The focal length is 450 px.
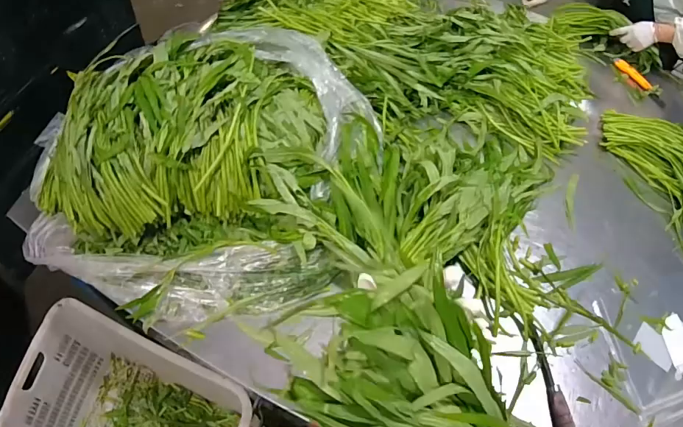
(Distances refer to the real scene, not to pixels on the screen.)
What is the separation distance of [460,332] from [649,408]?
490 millimetres

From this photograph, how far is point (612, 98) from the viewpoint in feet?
3.538

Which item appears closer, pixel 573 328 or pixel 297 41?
pixel 573 328

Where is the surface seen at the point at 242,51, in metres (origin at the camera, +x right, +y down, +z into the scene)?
(-0.173, -0.280, 0.732)

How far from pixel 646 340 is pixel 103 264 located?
93.6cm

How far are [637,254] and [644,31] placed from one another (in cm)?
72.9

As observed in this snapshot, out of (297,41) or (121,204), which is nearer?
(121,204)

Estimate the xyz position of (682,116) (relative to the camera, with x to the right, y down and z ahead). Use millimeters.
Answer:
(944, -299, 985)

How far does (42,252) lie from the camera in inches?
30.07

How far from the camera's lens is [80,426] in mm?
1028

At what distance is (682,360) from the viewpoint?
0.589m

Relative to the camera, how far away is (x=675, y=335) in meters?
0.618

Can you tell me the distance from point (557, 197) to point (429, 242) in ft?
1.051

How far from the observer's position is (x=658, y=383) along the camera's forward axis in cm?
57.4

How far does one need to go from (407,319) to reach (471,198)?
42.7cm

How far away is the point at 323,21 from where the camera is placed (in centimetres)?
91.4

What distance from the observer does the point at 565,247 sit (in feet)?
2.400

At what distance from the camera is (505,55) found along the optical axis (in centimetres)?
92.9

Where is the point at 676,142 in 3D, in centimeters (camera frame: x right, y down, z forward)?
(72.7, -17.5, 78.6)

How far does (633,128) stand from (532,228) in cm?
38.8
